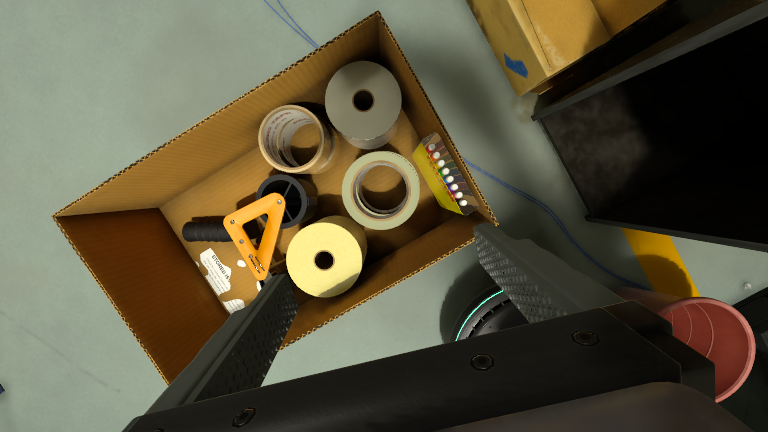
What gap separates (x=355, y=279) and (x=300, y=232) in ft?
0.322

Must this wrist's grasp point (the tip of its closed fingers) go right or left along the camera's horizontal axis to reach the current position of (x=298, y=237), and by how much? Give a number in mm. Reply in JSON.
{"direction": "left", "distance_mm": 115}

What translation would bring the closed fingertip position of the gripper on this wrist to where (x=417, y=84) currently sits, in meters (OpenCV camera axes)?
(0.037, -0.175, 0.158)

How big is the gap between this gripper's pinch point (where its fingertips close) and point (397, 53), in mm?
269

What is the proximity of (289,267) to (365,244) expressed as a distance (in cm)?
12.4

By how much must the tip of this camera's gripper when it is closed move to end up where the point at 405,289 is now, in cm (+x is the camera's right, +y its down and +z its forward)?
(6.9, 20.5, 81.3)

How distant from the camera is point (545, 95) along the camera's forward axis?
36.85 inches

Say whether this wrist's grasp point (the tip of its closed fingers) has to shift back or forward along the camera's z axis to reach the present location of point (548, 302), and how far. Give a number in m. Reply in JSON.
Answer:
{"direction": "back", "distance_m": 0.086}

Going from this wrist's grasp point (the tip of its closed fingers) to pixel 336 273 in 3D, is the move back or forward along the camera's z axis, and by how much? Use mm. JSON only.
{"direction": "forward", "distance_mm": 242}

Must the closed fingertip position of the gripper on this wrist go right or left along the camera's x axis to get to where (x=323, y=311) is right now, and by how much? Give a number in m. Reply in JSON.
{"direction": "left", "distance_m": 0.081}

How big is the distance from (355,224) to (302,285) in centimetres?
13.0

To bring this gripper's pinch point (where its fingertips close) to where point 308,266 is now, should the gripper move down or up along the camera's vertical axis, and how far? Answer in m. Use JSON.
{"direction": "down", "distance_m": 0.038}

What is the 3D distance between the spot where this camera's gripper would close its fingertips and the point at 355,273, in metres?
0.249

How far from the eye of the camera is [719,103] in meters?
0.885

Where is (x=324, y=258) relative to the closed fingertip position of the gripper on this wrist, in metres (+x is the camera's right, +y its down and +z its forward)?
(-0.090, 0.034, 0.289)

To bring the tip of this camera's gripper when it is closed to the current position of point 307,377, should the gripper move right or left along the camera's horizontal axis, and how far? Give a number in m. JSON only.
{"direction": "left", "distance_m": 0.017}

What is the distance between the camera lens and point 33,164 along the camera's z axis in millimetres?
972

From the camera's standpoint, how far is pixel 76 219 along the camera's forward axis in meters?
0.380

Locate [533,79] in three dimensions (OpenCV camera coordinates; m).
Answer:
(0.392, -0.358, 0.816)

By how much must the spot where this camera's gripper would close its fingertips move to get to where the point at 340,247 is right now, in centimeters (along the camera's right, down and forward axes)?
(-5.9, 1.2, 23.8)
